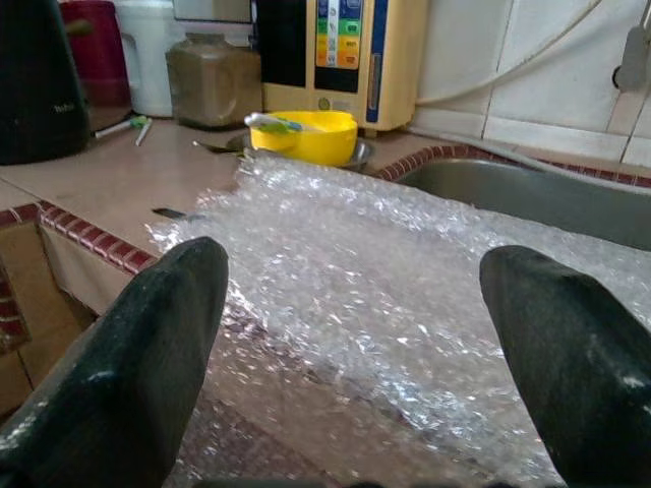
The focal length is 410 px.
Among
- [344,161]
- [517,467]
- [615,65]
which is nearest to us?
[517,467]

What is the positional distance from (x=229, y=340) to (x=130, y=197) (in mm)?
223

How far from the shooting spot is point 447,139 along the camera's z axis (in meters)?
0.621

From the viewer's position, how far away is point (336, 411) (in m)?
0.183

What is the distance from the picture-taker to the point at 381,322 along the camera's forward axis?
191 millimetres

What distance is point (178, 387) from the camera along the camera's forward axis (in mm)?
72

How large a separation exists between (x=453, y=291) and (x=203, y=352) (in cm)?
15.0

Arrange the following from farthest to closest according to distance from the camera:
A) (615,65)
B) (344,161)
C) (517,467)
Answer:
(615,65)
(344,161)
(517,467)

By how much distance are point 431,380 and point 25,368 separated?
0.385m

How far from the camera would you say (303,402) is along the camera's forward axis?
7.68 inches

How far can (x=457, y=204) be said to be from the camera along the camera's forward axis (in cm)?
27.6

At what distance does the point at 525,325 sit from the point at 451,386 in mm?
90

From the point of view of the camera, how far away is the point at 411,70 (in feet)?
1.956

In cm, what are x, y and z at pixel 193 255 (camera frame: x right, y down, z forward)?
(-2.9, 0.4, 8.9)

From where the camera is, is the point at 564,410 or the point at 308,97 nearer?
the point at 564,410

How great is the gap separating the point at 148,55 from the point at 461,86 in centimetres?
49.2

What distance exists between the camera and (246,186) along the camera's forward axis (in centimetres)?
32.2

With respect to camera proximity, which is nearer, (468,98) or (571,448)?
(571,448)

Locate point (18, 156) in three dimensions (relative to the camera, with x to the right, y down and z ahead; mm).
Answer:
(-330, -89, 439)

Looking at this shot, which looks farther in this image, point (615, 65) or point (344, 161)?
point (615, 65)

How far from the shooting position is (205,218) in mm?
293

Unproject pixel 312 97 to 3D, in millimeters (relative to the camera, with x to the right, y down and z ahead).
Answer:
(-19, -209, 605)

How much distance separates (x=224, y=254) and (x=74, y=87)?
48.8cm
